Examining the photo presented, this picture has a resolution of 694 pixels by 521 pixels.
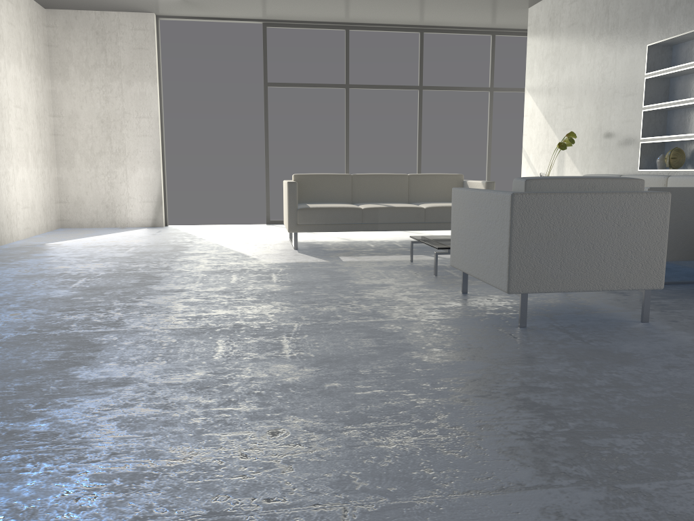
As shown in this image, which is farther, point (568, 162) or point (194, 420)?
point (568, 162)

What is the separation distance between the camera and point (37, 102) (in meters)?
6.53

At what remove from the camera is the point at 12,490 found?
130 centimetres

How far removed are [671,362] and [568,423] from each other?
0.78 m

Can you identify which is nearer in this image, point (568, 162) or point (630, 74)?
point (630, 74)

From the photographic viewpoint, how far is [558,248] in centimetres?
261

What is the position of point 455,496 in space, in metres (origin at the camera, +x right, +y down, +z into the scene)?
(0.23, 0.50, 1.28)

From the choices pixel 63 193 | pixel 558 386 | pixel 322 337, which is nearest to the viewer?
pixel 558 386

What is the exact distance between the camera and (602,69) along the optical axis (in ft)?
17.7

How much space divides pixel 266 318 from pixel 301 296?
1.72ft

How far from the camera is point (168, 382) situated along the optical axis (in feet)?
6.44

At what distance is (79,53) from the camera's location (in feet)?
22.8

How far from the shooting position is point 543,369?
210cm

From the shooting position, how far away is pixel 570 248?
2620mm

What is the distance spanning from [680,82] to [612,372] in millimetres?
3604

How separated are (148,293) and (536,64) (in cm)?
513

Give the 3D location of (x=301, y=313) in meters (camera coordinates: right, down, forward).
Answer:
(-0.22, 0.26, 2.91)

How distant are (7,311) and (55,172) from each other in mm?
4651

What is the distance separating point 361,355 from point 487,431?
0.74 meters

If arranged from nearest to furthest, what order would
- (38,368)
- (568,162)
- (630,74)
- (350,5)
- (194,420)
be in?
(194,420), (38,368), (630,74), (568,162), (350,5)

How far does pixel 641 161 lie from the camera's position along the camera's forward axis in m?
4.88

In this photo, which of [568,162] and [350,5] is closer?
[568,162]

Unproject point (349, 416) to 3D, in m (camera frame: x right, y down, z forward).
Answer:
(0.01, 0.44, 1.69)
